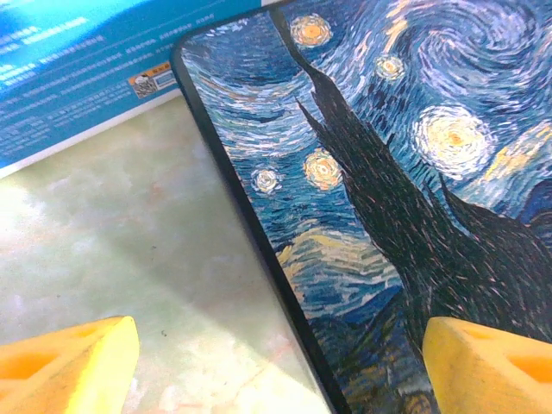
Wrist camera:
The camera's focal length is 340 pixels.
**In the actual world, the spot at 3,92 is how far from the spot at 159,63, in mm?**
71 mm

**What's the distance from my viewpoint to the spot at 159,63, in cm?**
18.1 cm

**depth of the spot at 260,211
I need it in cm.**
11.7 cm

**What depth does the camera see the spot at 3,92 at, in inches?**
5.8 in

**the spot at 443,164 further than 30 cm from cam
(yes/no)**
No

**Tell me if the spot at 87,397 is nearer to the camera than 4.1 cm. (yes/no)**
No

